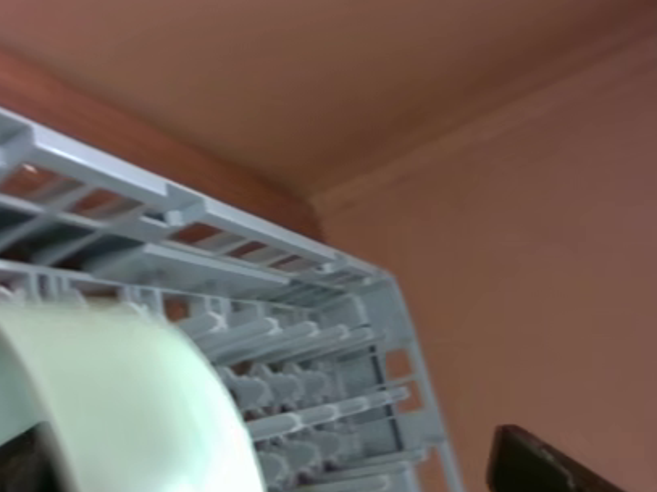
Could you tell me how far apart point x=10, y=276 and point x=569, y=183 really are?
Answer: They're about 559 millimeters apart.
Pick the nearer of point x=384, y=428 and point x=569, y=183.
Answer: Point x=384, y=428.
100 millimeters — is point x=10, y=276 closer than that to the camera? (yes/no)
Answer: no
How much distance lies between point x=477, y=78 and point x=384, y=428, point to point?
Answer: Close to 370 millimeters.
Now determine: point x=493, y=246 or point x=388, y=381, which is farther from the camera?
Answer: Point x=493, y=246 is further.
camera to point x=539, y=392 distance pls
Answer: Approximately 575 millimeters.
